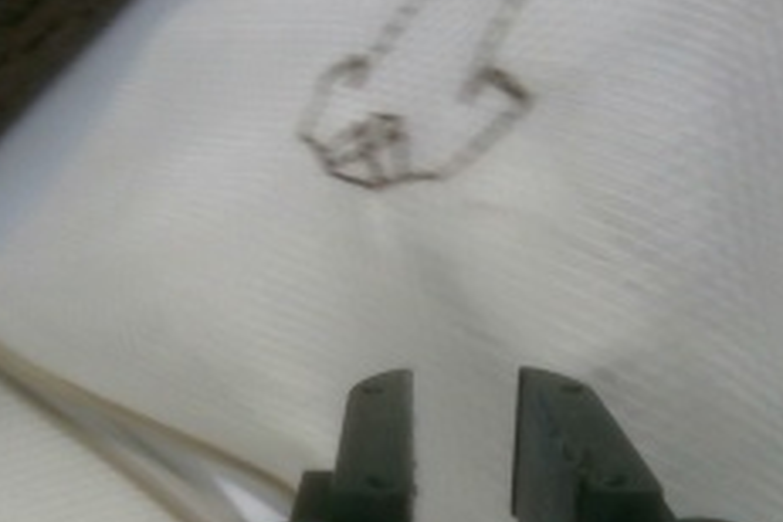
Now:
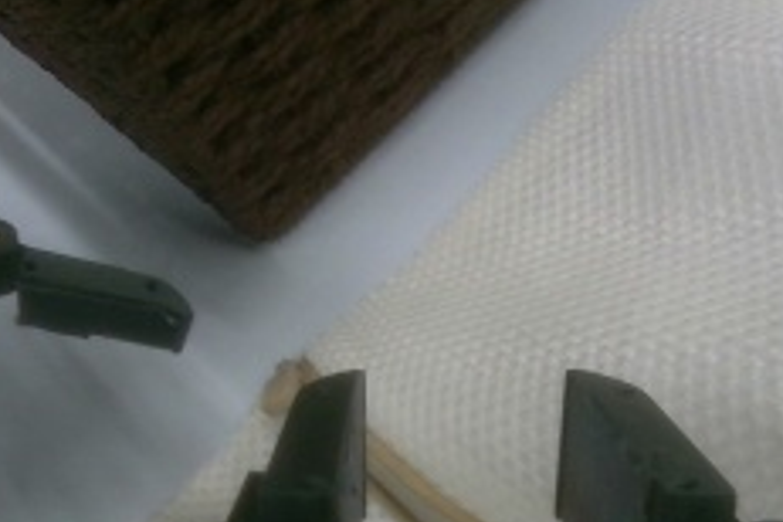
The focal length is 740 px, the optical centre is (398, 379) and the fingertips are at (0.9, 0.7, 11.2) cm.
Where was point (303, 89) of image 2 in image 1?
out of view
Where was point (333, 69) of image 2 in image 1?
out of view
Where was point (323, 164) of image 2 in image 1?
out of view
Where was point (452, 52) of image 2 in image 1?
[4, 101]
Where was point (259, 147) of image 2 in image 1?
out of view
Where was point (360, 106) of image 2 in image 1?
out of view
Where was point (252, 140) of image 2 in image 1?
out of view
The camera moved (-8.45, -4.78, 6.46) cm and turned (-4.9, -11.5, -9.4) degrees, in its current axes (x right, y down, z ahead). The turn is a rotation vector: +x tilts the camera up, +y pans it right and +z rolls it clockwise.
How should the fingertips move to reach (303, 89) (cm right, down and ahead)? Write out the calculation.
Same point in image 1: out of view, so can't triangulate
Depth by eye ~ 18.8 cm
Right of the camera = (x - centre x) * depth / focal length = (303 - 398) * 18.8 / 740 = -2.4 cm
Down from the camera = (y - centre y) * depth / focal length = (89 - 379) * 18.8 / 740 = -7.4 cm
From the fingertips = (right, down, depth) - fingertips = (-2.4, -7.4, 18.8) - (0.9, 0.7, 11.2) = (-3.3, -8.1, 7.6) cm
Would closing now pinch that exact spot? no
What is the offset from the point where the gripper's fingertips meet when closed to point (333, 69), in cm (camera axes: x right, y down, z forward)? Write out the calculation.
Same point in image 1: out of view, so can't triangulate
Depth by eye ~ 19.1 cm
Right of the camera = (x - centre x) * depth / focal length = (333 - 398) * 19.1 / 740 = -1.7 cm
Down from the camera = (y - centre y) * depth / focal length = (69 - 379) * 19.1 / 740 = -8.0 cm
From the fingertips = (right, down, depth) - fingertips = (-1.7, -8.0, 19.1) - (0.9, 0.7, 11.2) = (-2.6, -8.7, 7.9) cm
Would closing now pinch that exact spot? no
